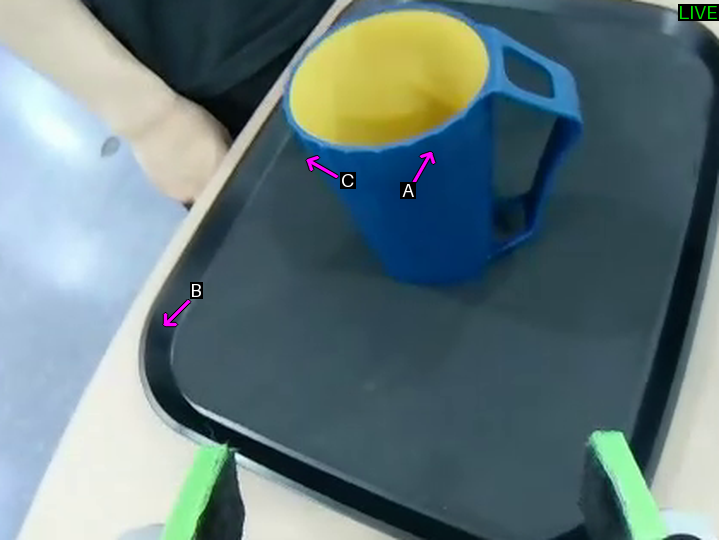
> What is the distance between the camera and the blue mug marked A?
0.213 meters or so.
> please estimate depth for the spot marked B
Around 0.332 meters.
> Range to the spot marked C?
About 0.363 meters from the camera.
